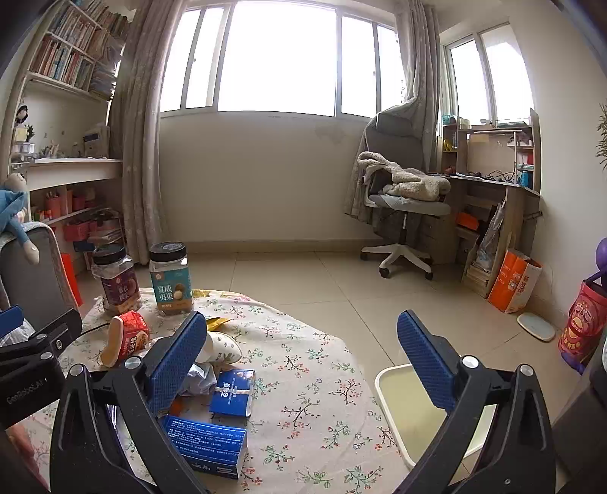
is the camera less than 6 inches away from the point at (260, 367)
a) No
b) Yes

a) No

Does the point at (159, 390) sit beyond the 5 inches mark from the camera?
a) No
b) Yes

a) No

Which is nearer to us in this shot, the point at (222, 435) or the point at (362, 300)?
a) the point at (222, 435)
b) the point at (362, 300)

a) the point at (222, 435)

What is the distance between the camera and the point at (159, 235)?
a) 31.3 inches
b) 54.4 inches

b) 54.4 inches

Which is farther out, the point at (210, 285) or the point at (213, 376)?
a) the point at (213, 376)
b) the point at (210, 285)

b) the point at (210, 285)

